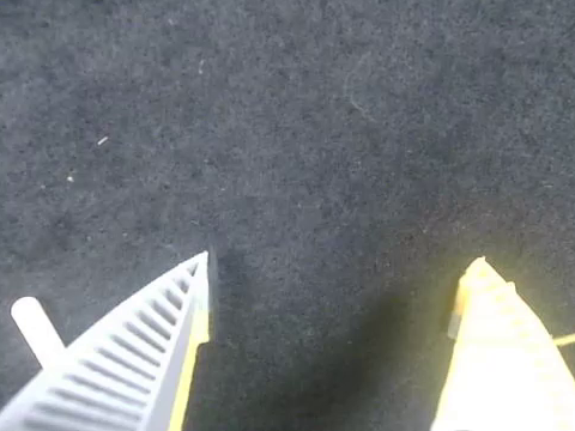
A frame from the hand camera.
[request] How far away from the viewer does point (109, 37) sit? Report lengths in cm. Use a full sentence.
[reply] Measured from the camera, point (109, 37) is 12.6 centimetres away.
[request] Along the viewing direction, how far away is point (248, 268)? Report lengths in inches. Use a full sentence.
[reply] Point (248, 268) has a depth from the camera of 5.6 inches.
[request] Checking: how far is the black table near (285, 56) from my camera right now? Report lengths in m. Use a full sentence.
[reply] The black table near (285, 56) sits 0.136 metres from the camera.
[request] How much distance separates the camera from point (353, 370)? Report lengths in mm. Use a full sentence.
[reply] Measured from the camera, point (353, 370) is 155 millimetres away.
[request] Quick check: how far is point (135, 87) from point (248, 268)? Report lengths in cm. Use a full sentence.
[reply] Between point (135, 87) and point (248, 268), the distance is 5.4 centimetres.
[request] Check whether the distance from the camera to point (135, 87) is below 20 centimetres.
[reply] Yes.
